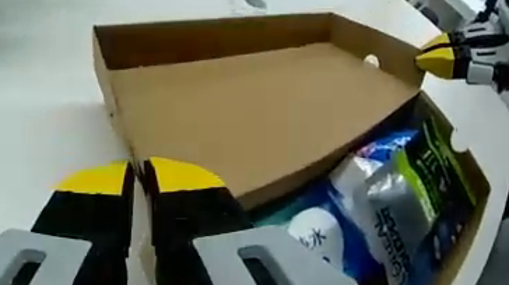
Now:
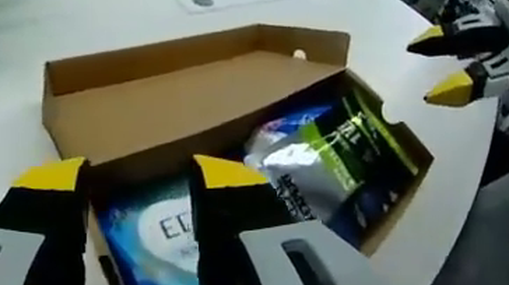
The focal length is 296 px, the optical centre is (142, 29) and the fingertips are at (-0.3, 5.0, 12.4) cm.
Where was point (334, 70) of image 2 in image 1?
[412, 90]
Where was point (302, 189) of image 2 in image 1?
[398, 223]
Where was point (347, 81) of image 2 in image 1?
[422, 104]
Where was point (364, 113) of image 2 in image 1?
[438, 140]
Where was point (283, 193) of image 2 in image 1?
[382, 228]
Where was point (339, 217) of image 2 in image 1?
[422, 249]
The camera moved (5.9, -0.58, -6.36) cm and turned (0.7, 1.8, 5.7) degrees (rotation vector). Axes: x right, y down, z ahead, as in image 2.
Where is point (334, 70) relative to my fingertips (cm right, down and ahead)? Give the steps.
Match in image 1: (412, 90)
Lens distortion: too large to triangulate
Depth by eye: about 26.5 cm
Right of the camera: about 20.6 cm
Down from the camera: about 4.4 cm
From the fingertips = (right, down, depth) - fingertips = (20.6, 4.4, 26.5) - (-0.3, 5.0, 12.4) = (20.9, -0.6, 14.1) cm
Is that point where the fingertips would close? no
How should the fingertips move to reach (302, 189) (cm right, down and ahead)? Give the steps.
Match in image 1: (398, 223)
Lens distortion: too large to triangulate
Depth by eye: about 17.2 cm
Right of the camera: about 11.9 cm
Down from the camera: about 11.9 cm
From the fingertips = (right, down, depth) - fingertips = (11.9, 11.9, 17.2) - (-0.3, 5.0, 12.4) = (12.2, 6.9, 4.8) cm
Is that point where the fingertips would close? no
